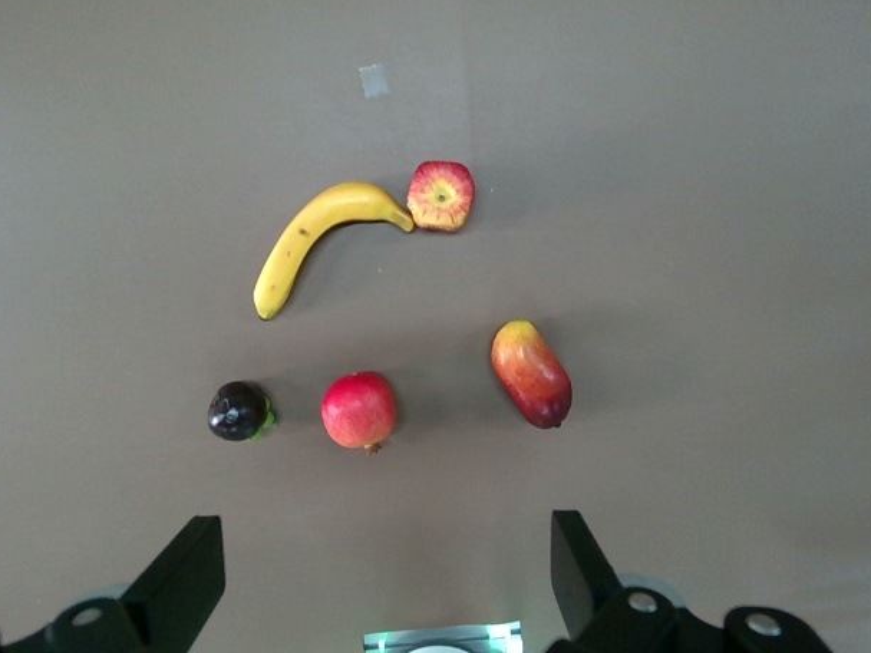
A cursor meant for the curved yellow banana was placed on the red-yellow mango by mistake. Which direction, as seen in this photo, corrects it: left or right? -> Left.
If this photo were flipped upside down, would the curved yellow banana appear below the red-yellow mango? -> Yes.
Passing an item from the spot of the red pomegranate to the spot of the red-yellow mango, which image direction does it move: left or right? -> Right.
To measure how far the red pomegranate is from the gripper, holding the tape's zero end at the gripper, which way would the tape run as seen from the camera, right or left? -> Left.
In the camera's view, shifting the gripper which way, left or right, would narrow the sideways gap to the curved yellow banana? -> Left.
